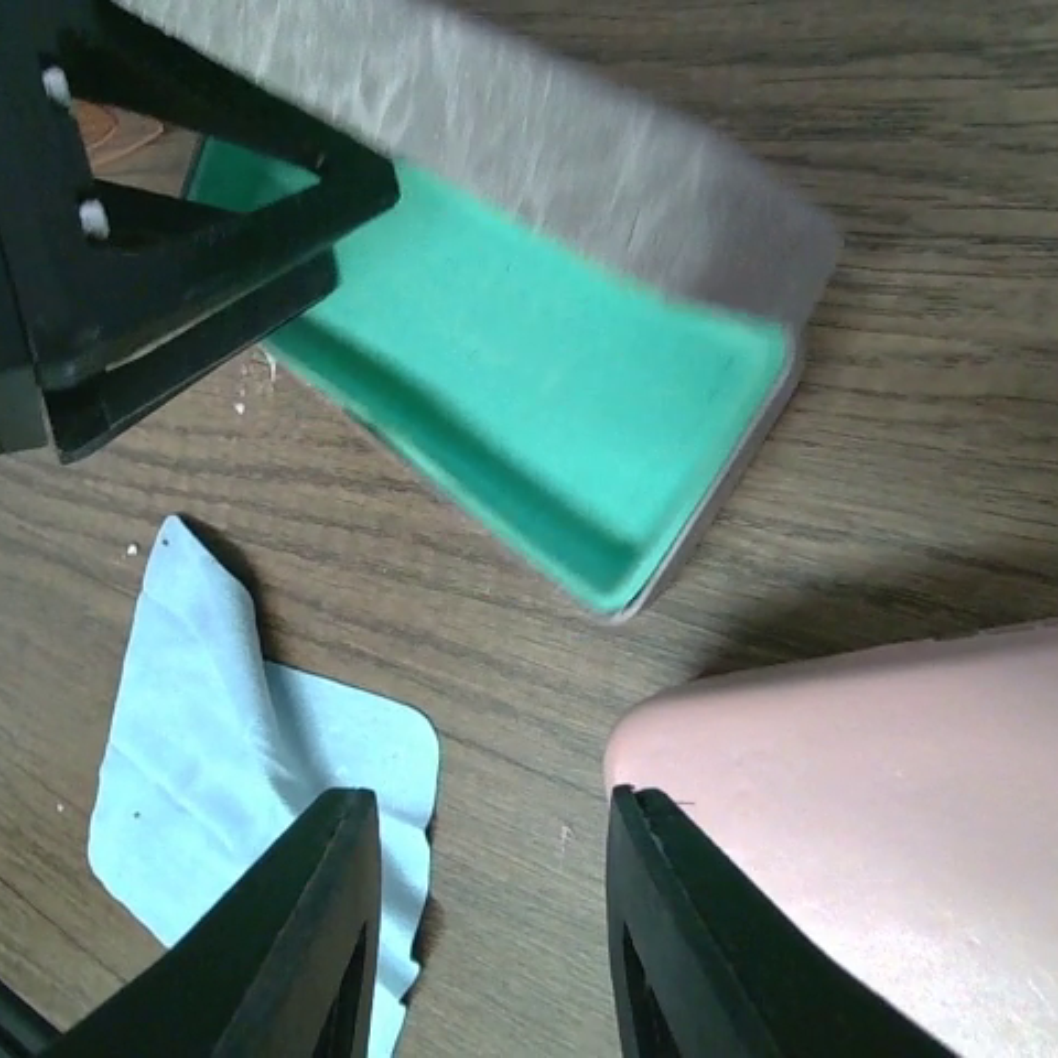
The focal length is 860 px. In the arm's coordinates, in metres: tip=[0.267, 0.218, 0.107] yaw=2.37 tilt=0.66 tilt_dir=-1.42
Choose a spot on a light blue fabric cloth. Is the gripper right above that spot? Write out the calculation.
Light blue fabric cloth: pixel (230, 739)
Spot straight below the gripper: (688, 708)
Offset right in the image ≈ -0.151 m
Offset up in the image ≈ -0.038 m
Image right, in the arm's axes = (cos(yaw), sin(yaw)) = (cos(2.37), sin(2.37)) = (-0.717, 0.697)
Image up, in the arm's axes = (-sin(yaw), cos(yaw)) = (-0.697, -0.717)
Move = offset right · image right + offset up · image up = -0.151 · (-0.717, 0.697) + (-0.038) · (-0.697, -0.717) = (0.135, -0.078) m
Goal = tip + move = (0.267, 0.218) + (0.135, -0.078) = (0.402, 0.140) m
Length of the move = √(0.135² + (-0.078)²) = 0.156 m
Lined up (within 0.02 m)? 0.156 ≥ 0.02, so no
